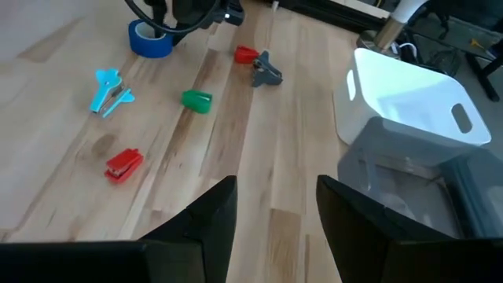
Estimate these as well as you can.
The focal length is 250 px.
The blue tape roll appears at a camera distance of 35.9 centimetres.
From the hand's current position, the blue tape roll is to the left.
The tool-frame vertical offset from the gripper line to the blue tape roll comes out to 5.6 centimetres up.
